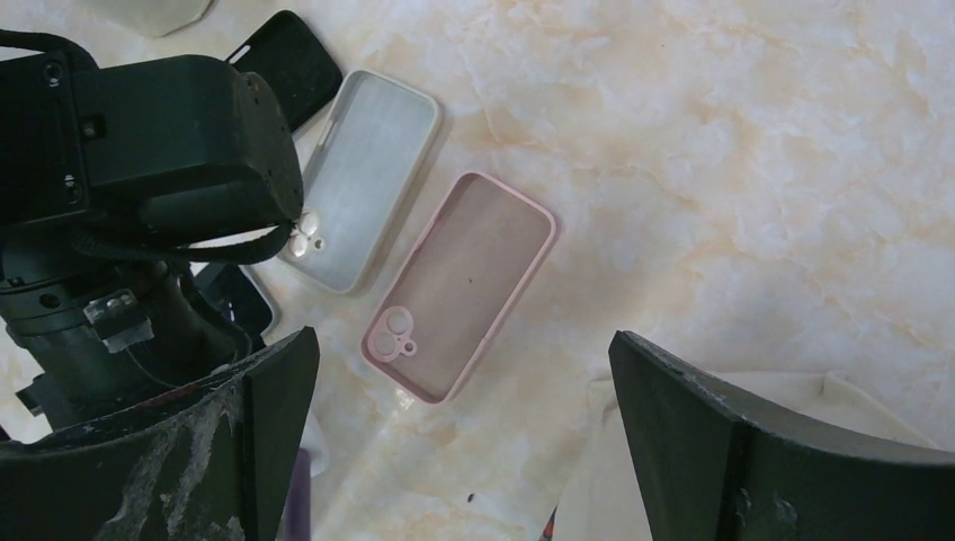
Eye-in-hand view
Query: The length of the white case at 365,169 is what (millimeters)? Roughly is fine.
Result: Approximately 154 millimetres
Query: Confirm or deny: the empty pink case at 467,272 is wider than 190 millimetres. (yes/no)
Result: No
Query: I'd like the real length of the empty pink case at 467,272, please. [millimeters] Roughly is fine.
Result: Approximately 155 millimetres
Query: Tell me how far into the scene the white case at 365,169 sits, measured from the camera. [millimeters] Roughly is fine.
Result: Approximately 348 millimetres
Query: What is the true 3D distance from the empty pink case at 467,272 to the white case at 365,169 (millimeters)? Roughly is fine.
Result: Approximately 105 millimetres
